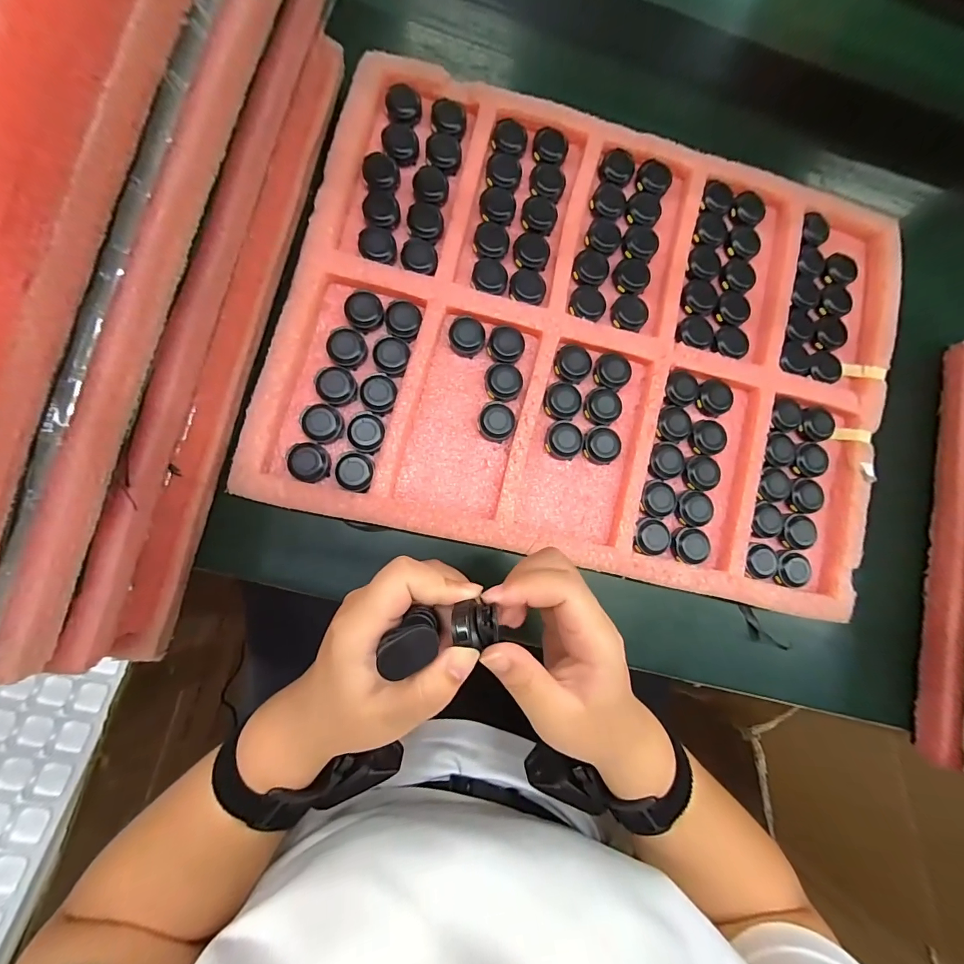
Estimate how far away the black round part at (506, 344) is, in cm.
33.3
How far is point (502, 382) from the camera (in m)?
0.325
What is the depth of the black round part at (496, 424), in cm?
32.8
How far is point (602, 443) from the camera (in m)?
0.329
